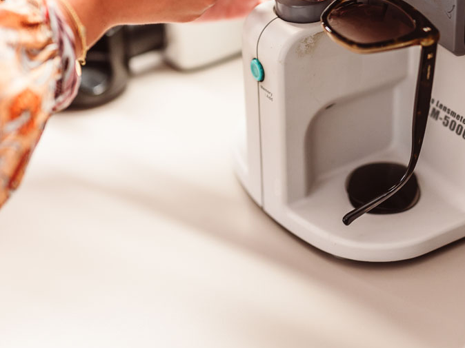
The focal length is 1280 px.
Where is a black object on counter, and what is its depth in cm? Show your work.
Pixel: (114, 62)
Edge pixels: (70, 109), (150, 24)
Size in pixels = √((150 − 70)² + (109 − 24)²) = 117 px
Actual size ≈ 9.2 cm
Distance = focal length × actual size / size in pixels = 1280 × 9.2 / 117 = 100.6 cm
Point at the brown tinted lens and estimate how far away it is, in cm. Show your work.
Pixel: (369, 20)
Edge pixels: (328, 16), (414, 24)
Size in pixels = √((414 − 328)² + (24 − 16)²) = 86 px
Actual size ≈ 5.3 cm
Distance = focal length × actual size / size in pixels = 1280 × 5.3 / 86 = 78.9 cm
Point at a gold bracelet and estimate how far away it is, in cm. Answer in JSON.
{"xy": [74, 18], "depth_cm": 68.5}
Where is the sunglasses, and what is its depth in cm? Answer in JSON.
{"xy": [356, 29], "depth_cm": 75.6}
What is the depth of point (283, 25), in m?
0.81
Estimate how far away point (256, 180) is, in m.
0.86
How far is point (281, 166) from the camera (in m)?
0.83
